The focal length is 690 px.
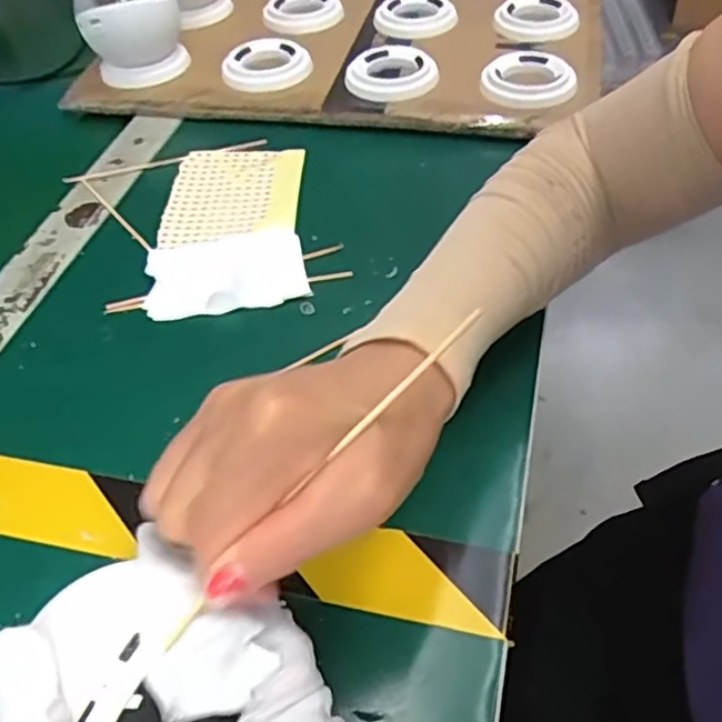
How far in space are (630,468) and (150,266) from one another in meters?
1.605

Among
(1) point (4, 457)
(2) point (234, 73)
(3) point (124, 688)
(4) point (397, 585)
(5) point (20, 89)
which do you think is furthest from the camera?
(5) point (20, 89)

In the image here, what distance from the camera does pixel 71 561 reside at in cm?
30.9

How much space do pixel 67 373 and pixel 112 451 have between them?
0.066 m

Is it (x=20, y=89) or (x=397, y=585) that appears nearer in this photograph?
(x=397, y=585)

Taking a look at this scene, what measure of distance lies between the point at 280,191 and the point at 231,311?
0.122 m

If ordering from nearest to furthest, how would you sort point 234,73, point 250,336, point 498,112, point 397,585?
point 397,585 < point 250,336 < point 498,112 < point 234,73

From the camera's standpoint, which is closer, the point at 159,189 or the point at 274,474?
the point at 274,474

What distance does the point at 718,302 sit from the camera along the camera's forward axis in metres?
1.716

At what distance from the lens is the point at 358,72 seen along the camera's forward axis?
55.5 centimetres

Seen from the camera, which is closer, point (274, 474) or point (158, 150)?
point (274, 474)

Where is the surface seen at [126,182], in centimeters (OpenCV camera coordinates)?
(-17.2, -13.0, 51.9)

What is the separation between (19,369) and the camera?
1.291 ft

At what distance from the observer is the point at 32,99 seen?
68.2 centimetres

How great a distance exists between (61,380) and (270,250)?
0.464 ft

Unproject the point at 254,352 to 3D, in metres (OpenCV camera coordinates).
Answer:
(-0.059, -0.004, 0.386)

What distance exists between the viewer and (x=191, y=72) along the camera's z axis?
1.948 ft

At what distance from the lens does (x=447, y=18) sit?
62.4 centimetres

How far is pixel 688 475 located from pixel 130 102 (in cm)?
51.6

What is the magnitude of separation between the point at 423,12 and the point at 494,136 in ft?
0.671

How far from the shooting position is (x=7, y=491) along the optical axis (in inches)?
13.31

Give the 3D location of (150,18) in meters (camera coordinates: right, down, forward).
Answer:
(-0.171, -0.279, 0.580)

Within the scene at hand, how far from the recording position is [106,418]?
36.5 centimetres
